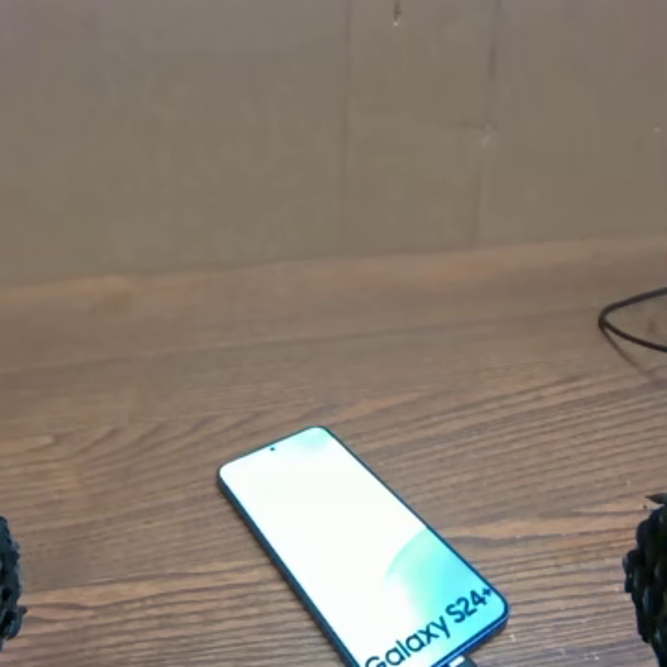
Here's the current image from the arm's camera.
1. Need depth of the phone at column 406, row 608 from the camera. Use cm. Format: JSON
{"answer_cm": 26.3}
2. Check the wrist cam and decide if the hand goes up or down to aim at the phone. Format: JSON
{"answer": "down"}
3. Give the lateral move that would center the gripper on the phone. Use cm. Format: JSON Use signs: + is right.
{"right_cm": 4.4}
